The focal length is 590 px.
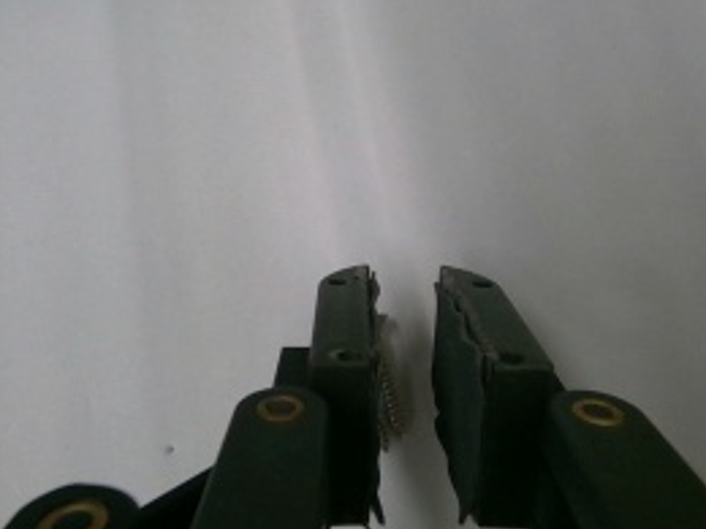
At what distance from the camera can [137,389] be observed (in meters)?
0.13

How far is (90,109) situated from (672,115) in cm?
13.3

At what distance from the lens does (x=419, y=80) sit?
0.13m

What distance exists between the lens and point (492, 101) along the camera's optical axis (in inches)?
5.16

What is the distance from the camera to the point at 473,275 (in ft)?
0.32

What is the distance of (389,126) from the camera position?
133 mm

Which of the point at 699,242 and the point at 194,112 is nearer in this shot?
the point at 699,242

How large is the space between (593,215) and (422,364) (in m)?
0.05

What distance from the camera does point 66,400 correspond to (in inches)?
5.12

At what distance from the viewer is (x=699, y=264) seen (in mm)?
119

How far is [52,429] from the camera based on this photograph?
0.423 feet

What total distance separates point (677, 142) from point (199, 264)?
0.11m

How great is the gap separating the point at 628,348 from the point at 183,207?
0.328 ft

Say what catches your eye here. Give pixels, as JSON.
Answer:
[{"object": "small screw", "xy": [392, 383]}]

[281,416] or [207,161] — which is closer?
[281,416]

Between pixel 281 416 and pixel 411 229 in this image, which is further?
pixel 411 229

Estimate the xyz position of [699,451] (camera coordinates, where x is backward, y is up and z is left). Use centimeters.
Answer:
(-11.2, -3.6, -6.6)

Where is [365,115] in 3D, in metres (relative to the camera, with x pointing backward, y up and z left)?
(-0.134, 0.034, -0.003)
